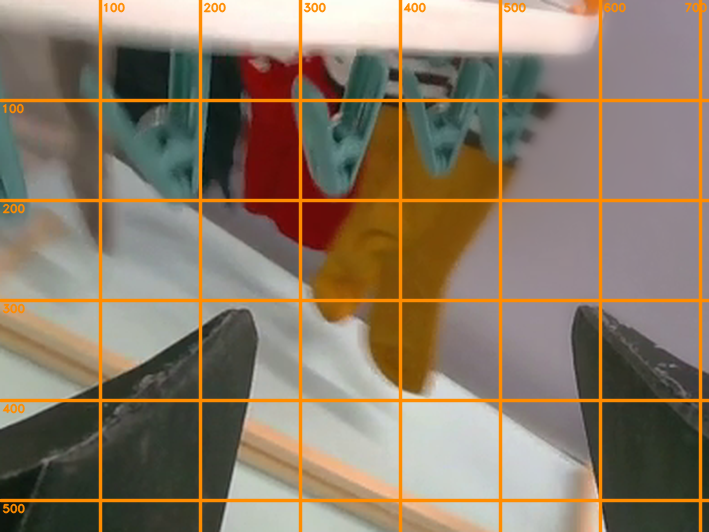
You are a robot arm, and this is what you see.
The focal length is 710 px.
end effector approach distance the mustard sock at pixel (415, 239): 26 cm.
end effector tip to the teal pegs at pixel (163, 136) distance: 19 cm.
